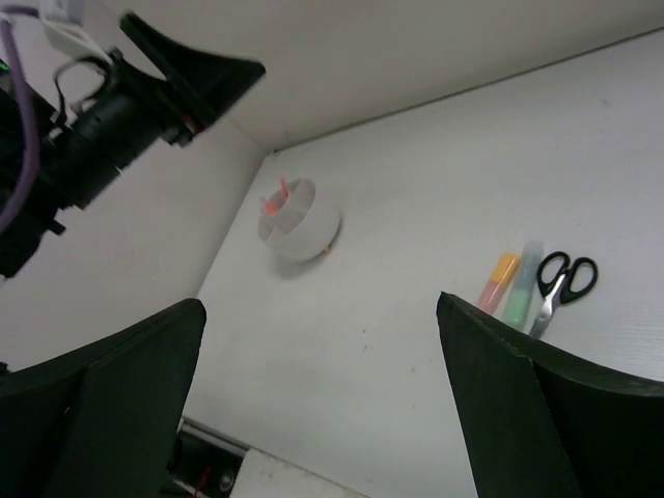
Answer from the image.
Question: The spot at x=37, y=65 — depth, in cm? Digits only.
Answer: 79.5

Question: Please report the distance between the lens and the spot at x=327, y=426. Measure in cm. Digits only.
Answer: 57.5

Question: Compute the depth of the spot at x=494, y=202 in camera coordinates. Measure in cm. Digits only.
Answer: 60.2

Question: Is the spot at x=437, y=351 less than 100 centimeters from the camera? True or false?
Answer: true

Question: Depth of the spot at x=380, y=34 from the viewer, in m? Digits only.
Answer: 0.757

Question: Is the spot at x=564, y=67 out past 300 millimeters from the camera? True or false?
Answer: true

